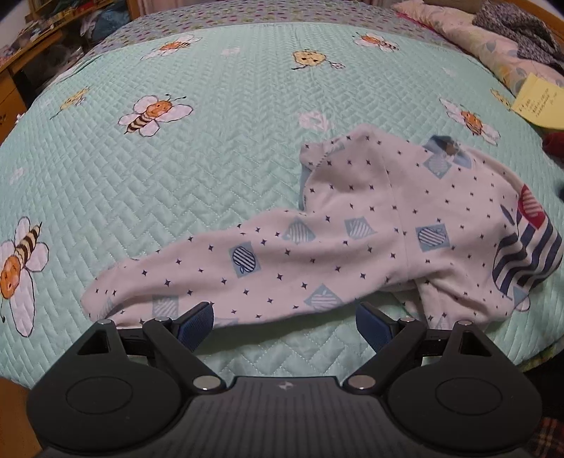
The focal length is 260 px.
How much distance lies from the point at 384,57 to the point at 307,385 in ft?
2.32

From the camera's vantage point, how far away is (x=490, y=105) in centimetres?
43.8

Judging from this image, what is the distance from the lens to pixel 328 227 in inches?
8.65

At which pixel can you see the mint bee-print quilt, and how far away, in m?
[211, 168], 0.289 m

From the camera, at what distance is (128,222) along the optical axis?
0.821 feet

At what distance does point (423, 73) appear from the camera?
1.557ft

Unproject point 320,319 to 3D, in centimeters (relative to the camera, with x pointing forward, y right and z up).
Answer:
(21.0, 2.9, -6.1)

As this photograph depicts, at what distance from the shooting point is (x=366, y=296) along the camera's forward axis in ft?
0.71

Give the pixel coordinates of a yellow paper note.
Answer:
(539, 102)

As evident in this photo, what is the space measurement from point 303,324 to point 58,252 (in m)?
0.29

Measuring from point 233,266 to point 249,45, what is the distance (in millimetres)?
589

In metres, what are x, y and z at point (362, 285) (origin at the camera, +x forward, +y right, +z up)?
(0.198, 0.060, -0.033)

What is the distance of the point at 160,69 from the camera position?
1.478 ft

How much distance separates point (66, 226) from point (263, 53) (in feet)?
1.68

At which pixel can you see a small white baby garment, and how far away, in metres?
(352, 242), 0.207 metres

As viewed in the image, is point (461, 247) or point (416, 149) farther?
point (416, 149)

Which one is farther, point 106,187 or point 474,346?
point 106,187

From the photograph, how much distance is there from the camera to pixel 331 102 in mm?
366

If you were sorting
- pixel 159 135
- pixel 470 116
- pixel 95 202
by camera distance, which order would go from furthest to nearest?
pixel 470 116 → pixel 159 135 → pixel 95 202

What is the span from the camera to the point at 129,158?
30.1 cm
